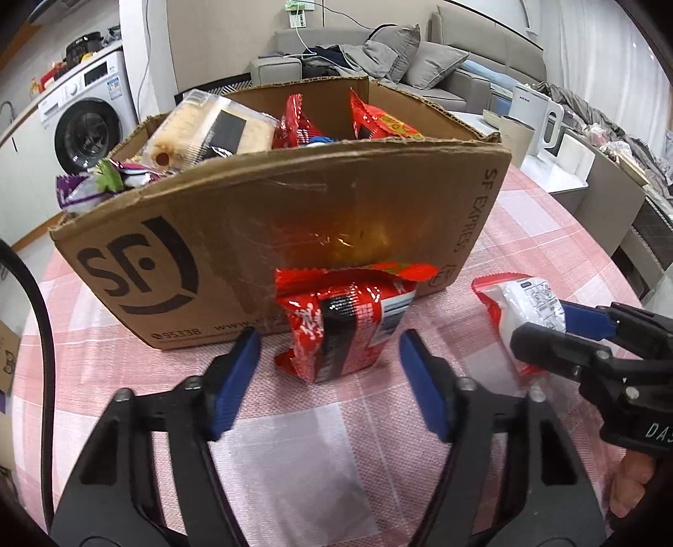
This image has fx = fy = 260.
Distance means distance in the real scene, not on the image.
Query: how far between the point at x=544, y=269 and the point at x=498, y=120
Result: 115.2 centimetres
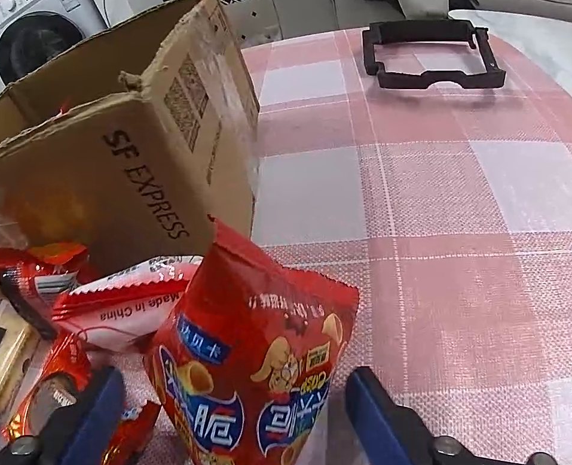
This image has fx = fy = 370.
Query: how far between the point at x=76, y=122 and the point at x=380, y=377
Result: 14.8 centimetres
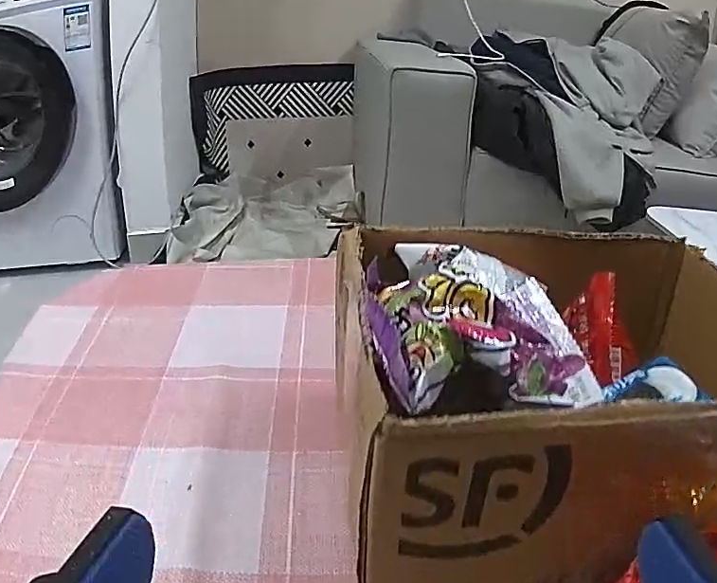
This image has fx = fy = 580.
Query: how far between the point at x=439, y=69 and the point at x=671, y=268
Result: 119.9 centimetres
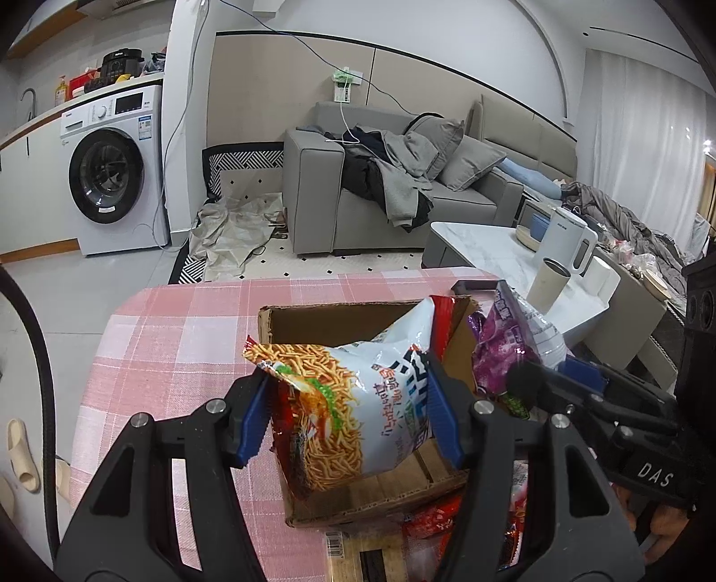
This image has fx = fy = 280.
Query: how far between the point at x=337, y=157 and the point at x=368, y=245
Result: 59.7 centimetres
